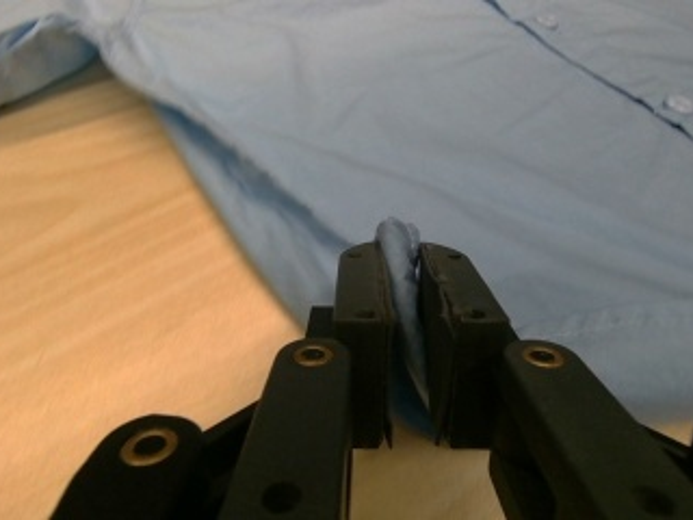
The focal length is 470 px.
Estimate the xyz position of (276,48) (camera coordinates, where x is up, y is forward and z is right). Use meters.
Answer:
(0.091, 0.204, -0.030)

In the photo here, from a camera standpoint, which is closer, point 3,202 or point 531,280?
point 531,280

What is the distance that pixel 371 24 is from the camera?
22.0cm

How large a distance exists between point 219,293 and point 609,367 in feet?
0.329

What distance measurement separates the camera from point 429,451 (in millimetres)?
101

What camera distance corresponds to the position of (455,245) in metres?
0.137

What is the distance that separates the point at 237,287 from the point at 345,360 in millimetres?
72

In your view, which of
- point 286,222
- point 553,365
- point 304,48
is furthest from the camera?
point 304,48

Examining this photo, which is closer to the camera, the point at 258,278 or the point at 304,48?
the point at 258,278

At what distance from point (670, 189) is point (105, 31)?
0.230 meters

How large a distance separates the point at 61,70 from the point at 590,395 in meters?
0.212

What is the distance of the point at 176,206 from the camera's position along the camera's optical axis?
0.494ft

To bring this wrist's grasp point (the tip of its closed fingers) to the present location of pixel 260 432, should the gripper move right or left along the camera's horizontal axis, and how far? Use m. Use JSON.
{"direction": "left", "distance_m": 0.023}

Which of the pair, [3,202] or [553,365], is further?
[3,202]

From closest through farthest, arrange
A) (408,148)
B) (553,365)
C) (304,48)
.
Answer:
(553,365), (408,148), (304,48)

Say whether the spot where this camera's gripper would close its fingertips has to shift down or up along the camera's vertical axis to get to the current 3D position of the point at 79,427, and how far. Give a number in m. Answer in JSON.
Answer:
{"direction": "down", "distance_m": 0.031}

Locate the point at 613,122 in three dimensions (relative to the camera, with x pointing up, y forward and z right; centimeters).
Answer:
(5.5, 18.3, 10.6)

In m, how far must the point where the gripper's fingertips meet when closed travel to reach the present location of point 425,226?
0.037

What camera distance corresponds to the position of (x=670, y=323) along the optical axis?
0.116 metres

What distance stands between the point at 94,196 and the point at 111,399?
71 mm

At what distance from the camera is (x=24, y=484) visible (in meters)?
0.103

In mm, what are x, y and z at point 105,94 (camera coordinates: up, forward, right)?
(64, 184, -94)

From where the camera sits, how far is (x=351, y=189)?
15.5 cm

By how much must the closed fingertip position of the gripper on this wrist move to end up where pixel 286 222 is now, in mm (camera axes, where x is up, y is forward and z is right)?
(19, 28, -30)

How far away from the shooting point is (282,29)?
8.40 inches

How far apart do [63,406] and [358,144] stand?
120mm

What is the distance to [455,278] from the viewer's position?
90mm
